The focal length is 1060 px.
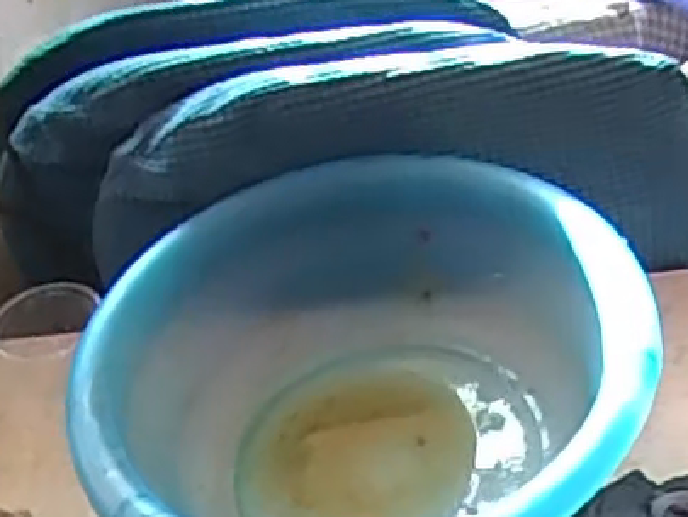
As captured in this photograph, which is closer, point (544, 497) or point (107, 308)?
point (544, 497)

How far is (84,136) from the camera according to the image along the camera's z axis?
0.728 metres

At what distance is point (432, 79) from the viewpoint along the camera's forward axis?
2.215ft

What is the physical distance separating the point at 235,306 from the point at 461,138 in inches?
7.15

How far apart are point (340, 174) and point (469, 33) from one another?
13.3 centimetres

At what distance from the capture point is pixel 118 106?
0.722m

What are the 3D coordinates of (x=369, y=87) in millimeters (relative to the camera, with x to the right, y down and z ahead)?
(17, -109, 679)

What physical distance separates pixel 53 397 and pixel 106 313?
156 mm

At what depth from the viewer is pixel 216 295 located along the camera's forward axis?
67.6 centimetres

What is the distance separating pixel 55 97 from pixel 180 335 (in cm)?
19.7

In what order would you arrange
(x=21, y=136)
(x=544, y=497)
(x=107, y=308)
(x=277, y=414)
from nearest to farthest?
(x=544, y=497) < (x=107, y=308) < (x=277, y=414) < (x=21, y=136)

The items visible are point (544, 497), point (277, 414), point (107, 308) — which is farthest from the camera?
point (277, 414)

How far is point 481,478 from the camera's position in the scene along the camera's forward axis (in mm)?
637

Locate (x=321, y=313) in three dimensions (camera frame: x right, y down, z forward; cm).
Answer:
(-1.4, 3.6, 70.5)

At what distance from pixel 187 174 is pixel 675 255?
35.5 centimetres

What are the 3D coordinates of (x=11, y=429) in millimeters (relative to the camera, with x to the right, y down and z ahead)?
(-224, 115, 741)

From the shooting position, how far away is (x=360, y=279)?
0.703 metres

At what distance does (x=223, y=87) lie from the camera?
0.694m

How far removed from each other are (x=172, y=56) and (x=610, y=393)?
377 millimetres

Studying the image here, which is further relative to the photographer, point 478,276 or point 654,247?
point 654,247

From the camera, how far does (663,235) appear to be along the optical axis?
75.1 centimetres

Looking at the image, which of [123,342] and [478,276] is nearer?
[123,342]

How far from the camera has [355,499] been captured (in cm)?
63.3
